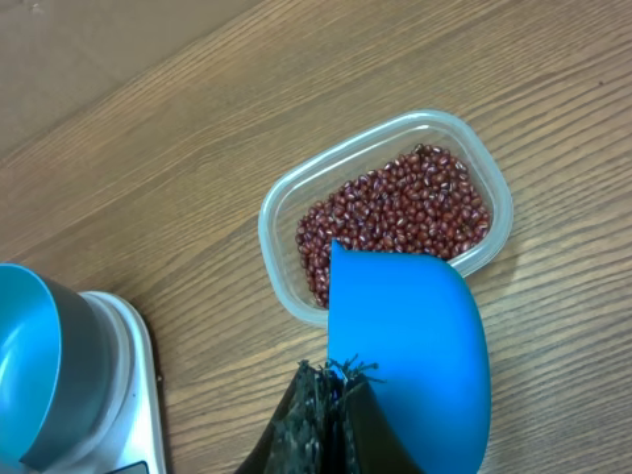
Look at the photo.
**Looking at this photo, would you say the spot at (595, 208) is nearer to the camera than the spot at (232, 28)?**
Yes

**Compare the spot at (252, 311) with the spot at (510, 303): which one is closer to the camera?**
The spot at (510, 303)

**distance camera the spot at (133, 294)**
42.0 centimetres

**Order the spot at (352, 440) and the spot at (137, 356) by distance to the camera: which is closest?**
The spot at (352, 440)

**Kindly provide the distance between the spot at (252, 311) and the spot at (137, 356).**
10.2 centimetres

